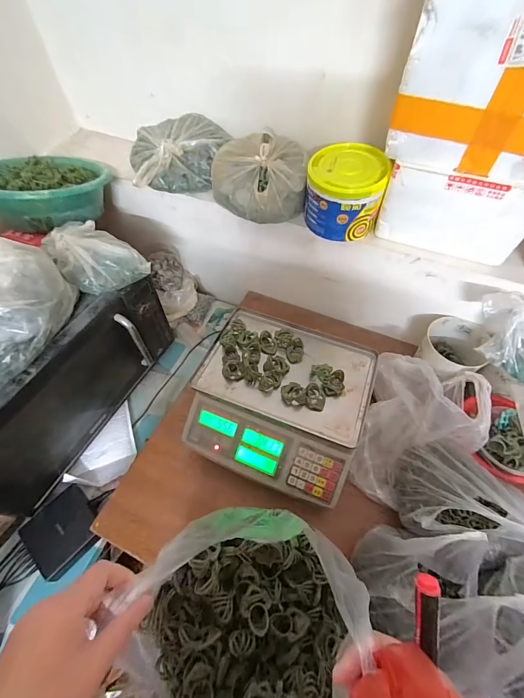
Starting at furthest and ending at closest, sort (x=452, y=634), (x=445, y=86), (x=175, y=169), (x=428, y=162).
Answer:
(x=175, y=169) > (x=428, y=162) > (x=445, y=86) > (x=452, y=634)

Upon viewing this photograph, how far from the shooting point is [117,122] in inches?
30.48

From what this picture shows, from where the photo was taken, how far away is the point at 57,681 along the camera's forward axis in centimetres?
22.1

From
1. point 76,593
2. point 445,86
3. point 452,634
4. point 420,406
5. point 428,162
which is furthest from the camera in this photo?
point 420,406

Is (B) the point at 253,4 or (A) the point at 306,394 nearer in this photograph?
(A) the point at 306,394

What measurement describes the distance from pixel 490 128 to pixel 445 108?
0.06 metres

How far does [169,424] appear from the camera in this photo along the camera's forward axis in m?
0.63

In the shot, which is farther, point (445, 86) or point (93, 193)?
point (93, 193)

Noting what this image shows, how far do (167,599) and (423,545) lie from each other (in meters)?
0.30

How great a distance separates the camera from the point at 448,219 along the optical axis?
0.51 m

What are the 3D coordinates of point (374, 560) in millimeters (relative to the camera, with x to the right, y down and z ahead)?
(152, 284, 431)

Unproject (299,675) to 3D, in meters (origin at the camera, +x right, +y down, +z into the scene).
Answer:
(0.039, 0.338, 0.331)

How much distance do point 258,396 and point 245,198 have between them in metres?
0.36

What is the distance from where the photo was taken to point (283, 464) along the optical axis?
1.673ft

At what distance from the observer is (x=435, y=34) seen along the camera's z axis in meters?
0.36

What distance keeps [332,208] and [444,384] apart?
37.9 cm

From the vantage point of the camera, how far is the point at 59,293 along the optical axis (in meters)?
0.49

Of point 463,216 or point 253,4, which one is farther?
point 253,4

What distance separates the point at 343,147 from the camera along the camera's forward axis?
1.841 ft

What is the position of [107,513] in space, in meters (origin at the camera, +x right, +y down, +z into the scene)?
(-0.257, 0.275, 0.535)

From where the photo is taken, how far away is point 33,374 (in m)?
0.48

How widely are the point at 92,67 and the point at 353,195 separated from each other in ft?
2.22

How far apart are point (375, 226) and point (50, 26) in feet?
2.65
